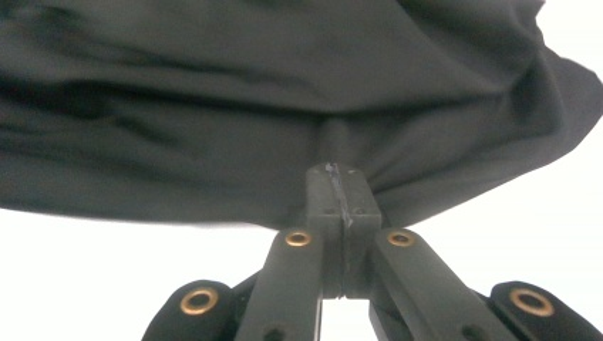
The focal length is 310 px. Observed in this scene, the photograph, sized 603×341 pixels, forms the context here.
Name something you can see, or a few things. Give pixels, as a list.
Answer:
- black fabric (285, 85)

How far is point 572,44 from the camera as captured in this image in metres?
0.202

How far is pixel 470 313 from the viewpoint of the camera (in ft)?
0.161
